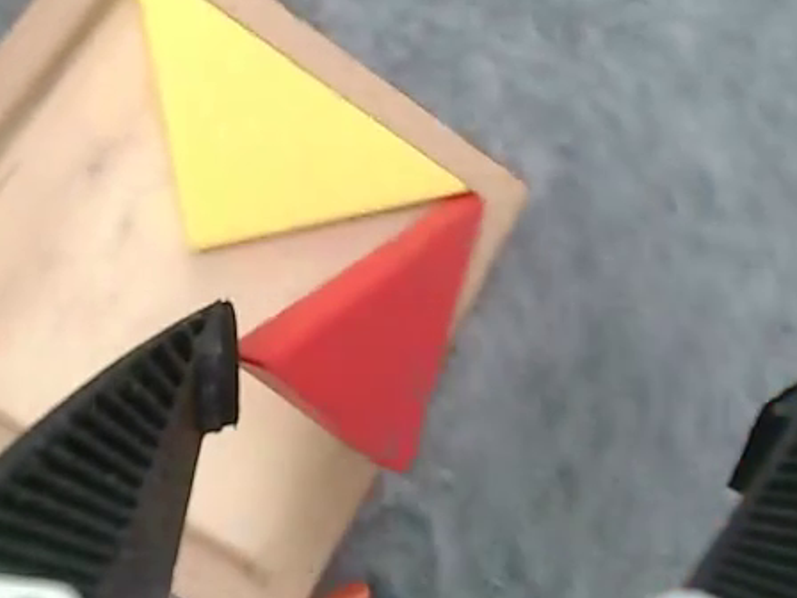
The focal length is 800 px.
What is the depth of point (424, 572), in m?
0.190
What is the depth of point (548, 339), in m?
0.206
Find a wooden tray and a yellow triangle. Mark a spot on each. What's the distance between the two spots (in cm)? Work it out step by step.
Wooden tray: at (22, 255), depth ≈ 17.6 cm
Yellow triangle: at (274, 153), depth ≈ 18.5 cm
Offset across the image ≈ 5.9 cm
Depth offset = 18.5 − 17.6 = 0.9 cm
Straight-line distance = √(offset across the image² + depth offset²) = √(5.9² + 0.9²) = 6.0 cm
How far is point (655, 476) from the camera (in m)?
0.209
